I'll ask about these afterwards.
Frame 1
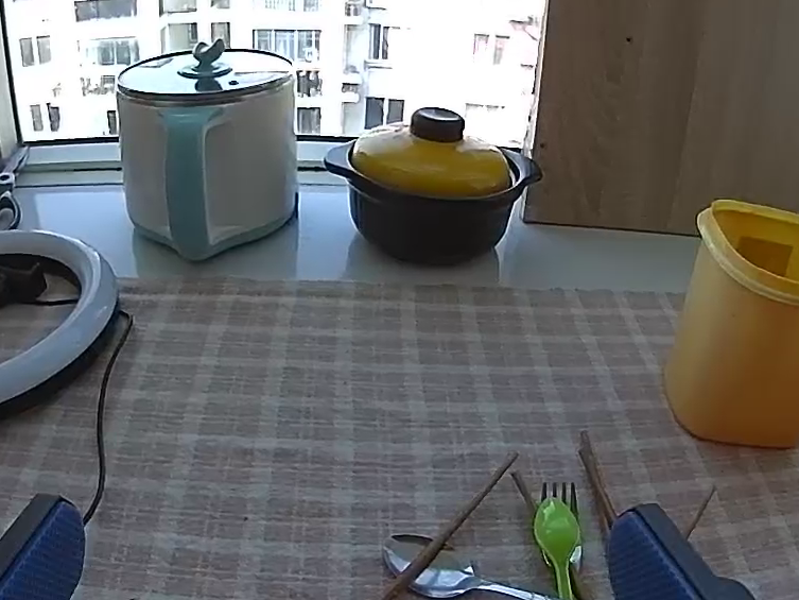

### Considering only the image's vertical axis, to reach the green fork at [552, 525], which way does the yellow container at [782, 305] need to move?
Down

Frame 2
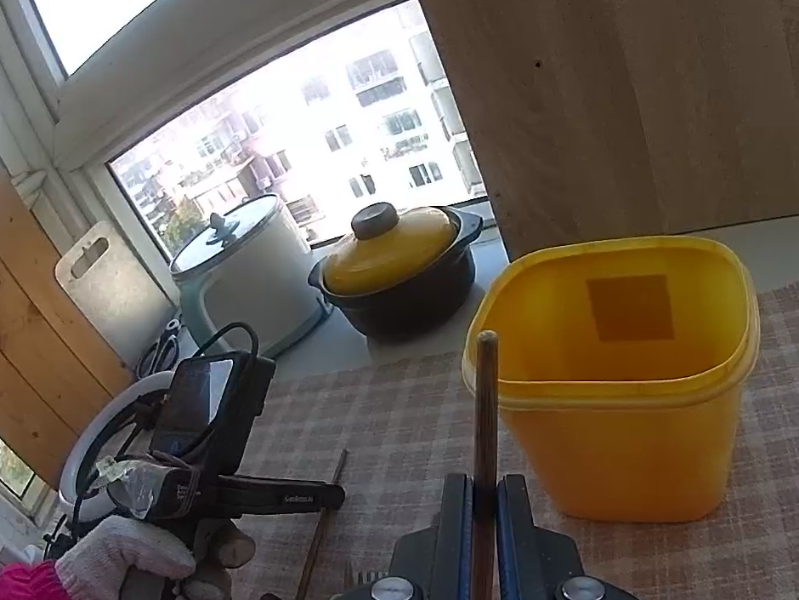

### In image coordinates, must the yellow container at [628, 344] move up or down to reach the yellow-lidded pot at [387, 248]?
Up

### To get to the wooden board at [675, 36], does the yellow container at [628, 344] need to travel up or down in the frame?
Up

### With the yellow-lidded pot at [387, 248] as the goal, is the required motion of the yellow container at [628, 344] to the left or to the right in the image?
Left

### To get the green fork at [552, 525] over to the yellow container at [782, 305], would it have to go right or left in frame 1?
Right

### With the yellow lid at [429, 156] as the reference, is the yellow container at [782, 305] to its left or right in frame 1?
Right

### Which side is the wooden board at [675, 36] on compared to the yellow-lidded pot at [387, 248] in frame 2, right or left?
Right

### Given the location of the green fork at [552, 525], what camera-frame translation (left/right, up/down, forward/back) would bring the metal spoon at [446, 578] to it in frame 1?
5.8 cm right, then 2.6 cm up, then 0.4 cm forward

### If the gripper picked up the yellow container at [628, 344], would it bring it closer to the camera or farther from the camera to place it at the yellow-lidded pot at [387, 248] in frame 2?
Farther

